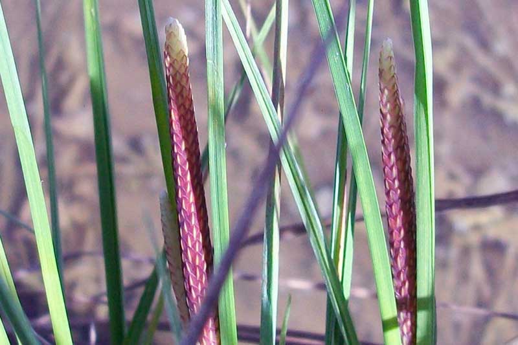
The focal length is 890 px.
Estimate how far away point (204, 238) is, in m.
0.205
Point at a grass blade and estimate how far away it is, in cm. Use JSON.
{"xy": [241, 80], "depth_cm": 26.9}
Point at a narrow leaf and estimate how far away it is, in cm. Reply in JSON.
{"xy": [142, 310], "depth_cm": 25.9}
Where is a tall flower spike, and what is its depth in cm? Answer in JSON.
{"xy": [187, 177], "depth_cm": 20.3}
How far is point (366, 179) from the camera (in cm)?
19.5
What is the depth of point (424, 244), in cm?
20.1
